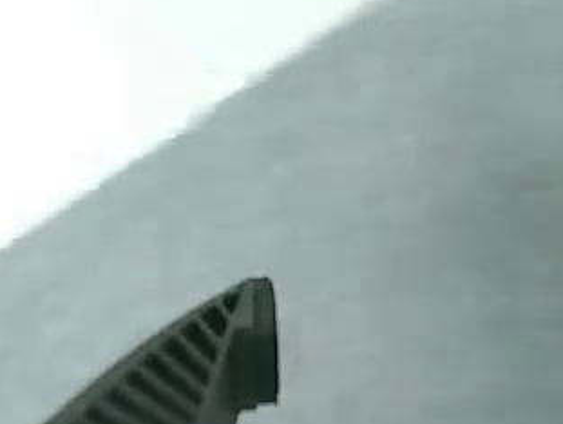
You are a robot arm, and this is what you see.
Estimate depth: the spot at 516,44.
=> 38.8 cm, roughly.
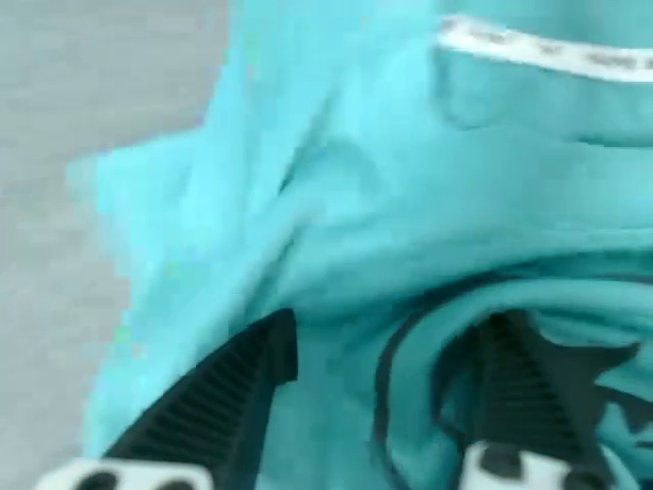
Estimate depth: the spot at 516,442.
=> 8.0 cm, roughly.
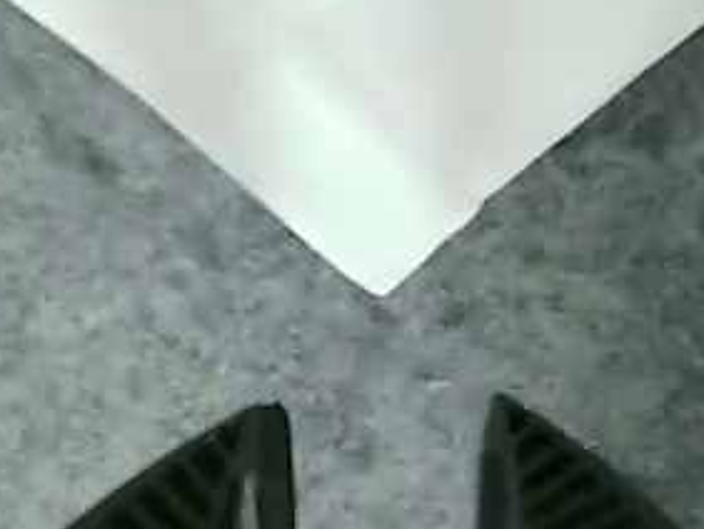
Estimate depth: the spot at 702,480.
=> 20.8 cm, roughly.
